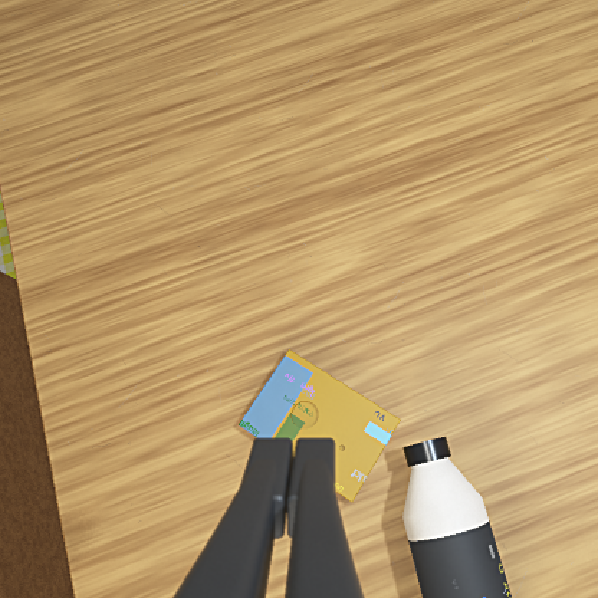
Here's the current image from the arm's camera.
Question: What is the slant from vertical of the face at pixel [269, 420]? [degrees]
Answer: 90

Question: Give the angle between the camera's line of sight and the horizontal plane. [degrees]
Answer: 72

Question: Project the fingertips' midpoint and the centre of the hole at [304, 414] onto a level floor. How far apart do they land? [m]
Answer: 0.04

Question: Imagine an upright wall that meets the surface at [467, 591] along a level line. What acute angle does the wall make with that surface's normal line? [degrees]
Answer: 3

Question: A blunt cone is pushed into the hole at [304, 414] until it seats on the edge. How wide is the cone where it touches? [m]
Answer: 0.02

